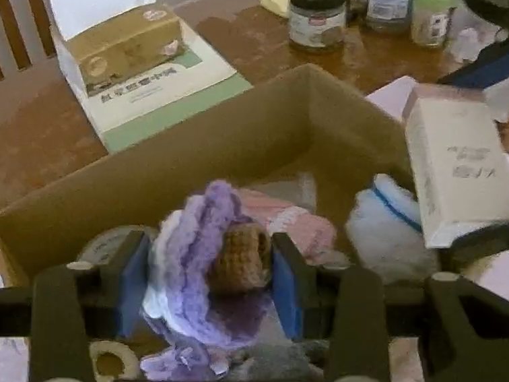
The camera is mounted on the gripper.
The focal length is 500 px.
physical length of the cardboard box near (x=142, y=37) (centimetres): 12.6
the cardboard box near (x=142, y=37) width, estimated (centimetres): 7.2
